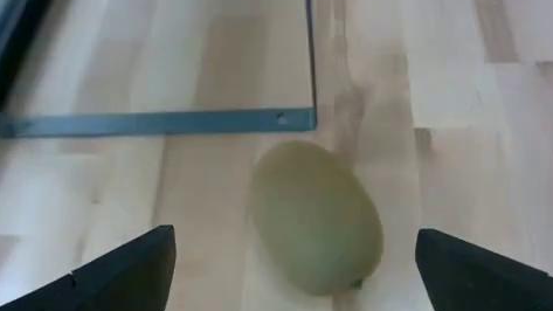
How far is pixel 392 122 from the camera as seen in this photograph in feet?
0.710

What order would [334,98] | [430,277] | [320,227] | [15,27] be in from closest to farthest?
[430,277]
[320,227]
[334,98]
[15,27]

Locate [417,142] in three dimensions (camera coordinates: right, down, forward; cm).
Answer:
(7.7, -0.7, 20.9)

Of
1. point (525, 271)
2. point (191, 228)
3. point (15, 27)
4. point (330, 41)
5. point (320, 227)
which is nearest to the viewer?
point (525, 271)

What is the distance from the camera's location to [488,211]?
18.6 centimetres

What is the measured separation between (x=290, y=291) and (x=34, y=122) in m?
0.202

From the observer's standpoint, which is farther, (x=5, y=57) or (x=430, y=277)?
(x=5, y=57)

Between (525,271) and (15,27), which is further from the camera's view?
(15,27)

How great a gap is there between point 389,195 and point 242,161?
8.2 centimetres

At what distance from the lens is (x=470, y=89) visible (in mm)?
220

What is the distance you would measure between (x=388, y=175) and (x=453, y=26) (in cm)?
11.3

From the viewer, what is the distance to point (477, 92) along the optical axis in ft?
0.717

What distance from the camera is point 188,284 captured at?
0.186m

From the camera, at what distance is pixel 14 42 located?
0.893 feet

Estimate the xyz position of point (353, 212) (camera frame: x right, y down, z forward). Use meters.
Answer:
(0.032, 0.024, 0.157)

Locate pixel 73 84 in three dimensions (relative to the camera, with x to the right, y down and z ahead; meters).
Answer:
(-0.142, -0.049, 0.260)

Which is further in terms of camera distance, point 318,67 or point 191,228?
point 318,67

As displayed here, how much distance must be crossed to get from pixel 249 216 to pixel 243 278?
1.28 inches

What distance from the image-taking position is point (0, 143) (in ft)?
0.797

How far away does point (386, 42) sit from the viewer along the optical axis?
9.59 inches

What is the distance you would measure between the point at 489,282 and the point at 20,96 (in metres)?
0.298

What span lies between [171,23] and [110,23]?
4.9 cm

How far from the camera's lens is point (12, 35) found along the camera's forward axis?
271mm
